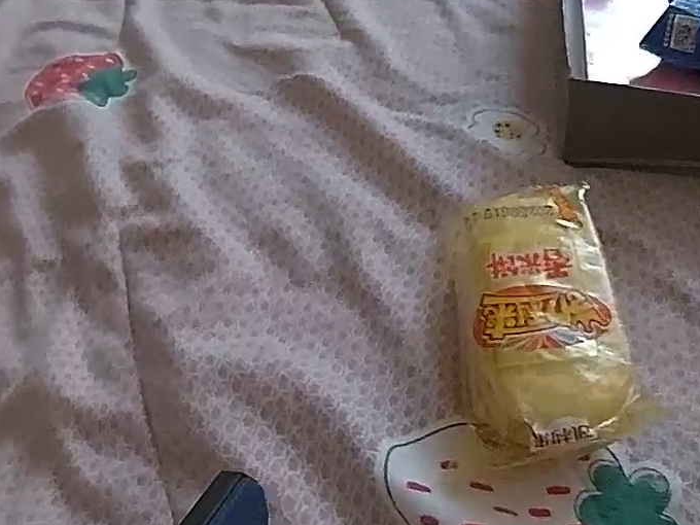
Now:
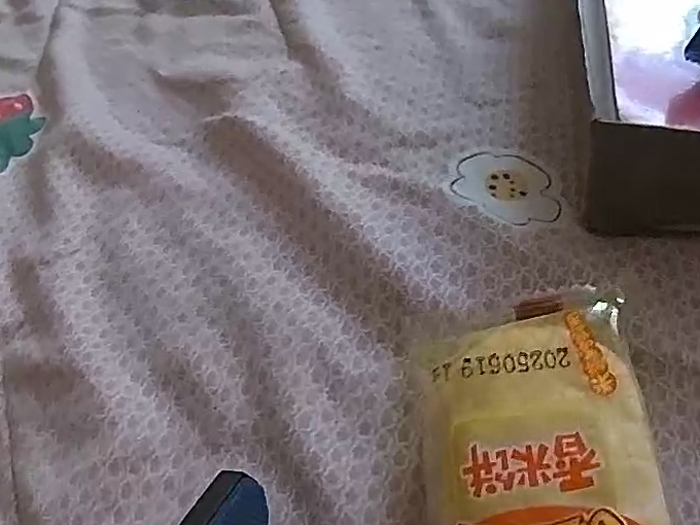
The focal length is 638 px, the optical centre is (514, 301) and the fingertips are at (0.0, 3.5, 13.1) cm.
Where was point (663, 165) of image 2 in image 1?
[619, 111]
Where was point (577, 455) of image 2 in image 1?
[557, 259]
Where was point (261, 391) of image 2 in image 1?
[336, 247]
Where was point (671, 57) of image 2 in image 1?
[631, 49]
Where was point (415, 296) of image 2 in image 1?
[445, 192]
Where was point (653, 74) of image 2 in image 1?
[617, 63]
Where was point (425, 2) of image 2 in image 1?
[444, 4]
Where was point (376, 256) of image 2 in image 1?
[418, 166]
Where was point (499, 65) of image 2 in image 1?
[501, 52]
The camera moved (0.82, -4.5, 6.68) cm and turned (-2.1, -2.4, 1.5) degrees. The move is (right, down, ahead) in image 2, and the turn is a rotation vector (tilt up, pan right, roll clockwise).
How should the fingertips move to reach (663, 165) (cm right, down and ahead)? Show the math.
In image 1: (619, 111)
Lens distortion: too large to triangulate
Estimated depth: about 15.3 cm
Right of the camera: about 3.7 cm
Down from the camera: about -3.4 cm
From the fingertips = (right, down, depth) - fingertips = (3.7, -3.4, 15.3) - (0.0, 3.5, 13.1) = (3.7, -6.9, 2.2) cm
Between the fingers? no
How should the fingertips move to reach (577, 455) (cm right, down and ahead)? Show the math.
In image 1: (557, 259)
Lens distortion: small
Corrected for the turn = (557, 259) rotated by (2.1, 2.4, -1.5) degrees = (583, 234)
Disparity in y = 234 - 455 = -221 px
Pixels from centre = 234 - 301 = -67 px
Depth = (focal length * move down - pixels from centre * move ahead) / disparity = (638 * (-4.5) - (-67) * 6.68) / (-221) = (-2871 - (-447.56)) / (-221) = -2423.44 / (-221) = 11.0 cm
Right of the camera = (x - centre x) * depth / focal length = (577 - 514) * 11.0 / 638 = 1.1 cm
Down from the camera = (y - centre y) * depth / focal length = (455 - 301) * 11.0 / 638 = 2.7 cm
From the fingertips = (right, down, depth) - fingertips = (1.1, 2.7, 11.0) - (0.0, 3.5, 13.1) = (1.1, -0.8, -2.1) cm
Between the fingers? maybe
